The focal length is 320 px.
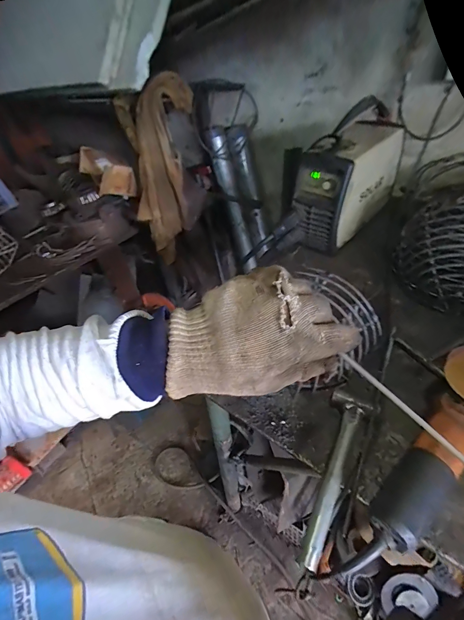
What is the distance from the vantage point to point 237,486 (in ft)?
3.566

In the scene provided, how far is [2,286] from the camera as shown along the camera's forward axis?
108.4cm

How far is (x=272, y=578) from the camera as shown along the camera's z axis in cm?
105.2

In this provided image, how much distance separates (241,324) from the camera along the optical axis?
0.234 metres

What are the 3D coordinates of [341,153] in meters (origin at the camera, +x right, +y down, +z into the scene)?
(0.247, -0.351, 0.719)

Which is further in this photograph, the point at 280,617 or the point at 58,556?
the point at 280,617

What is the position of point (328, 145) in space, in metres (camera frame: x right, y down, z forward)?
(0.219, -0.373, 0.726)

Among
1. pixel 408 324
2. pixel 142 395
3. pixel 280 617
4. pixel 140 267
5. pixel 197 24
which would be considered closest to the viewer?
pixel 142 395

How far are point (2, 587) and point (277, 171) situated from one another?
1.399 metres

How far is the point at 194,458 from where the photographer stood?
1347 millimetres

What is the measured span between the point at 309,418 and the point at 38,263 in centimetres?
109.6

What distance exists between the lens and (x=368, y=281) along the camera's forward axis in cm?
72.8

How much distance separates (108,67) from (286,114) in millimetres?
593

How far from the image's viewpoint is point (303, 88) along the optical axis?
1059mm

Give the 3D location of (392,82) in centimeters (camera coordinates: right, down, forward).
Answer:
(45.3, -64.3, 90.4)

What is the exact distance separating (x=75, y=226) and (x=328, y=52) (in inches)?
40.53

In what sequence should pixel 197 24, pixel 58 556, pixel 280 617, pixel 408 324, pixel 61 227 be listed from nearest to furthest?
1. pixel 58 556
2. pixel 408 324
3. pixel 197 24
4. pixel 280 617
5. pixel 61 227

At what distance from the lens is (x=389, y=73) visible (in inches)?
35.19

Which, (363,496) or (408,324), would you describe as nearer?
(363,496)

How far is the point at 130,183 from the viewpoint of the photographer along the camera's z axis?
3.865ft

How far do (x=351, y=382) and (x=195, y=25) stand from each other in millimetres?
1015

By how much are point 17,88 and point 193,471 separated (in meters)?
1.617

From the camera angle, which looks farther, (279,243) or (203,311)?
(279,243)
